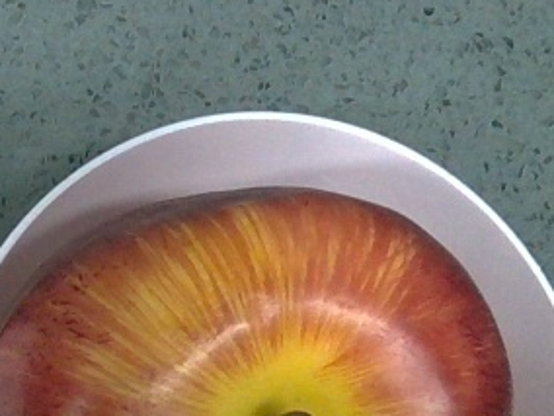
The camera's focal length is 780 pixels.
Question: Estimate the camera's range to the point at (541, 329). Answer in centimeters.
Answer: Depth: 14.5 centimeters.

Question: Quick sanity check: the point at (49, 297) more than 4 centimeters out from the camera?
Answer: yes

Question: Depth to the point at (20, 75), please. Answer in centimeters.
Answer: 18.8 centimeters from the camera.

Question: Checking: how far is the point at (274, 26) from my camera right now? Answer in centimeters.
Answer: I'd estimate 21.4 centimeters.

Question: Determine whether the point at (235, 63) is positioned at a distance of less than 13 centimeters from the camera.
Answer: no

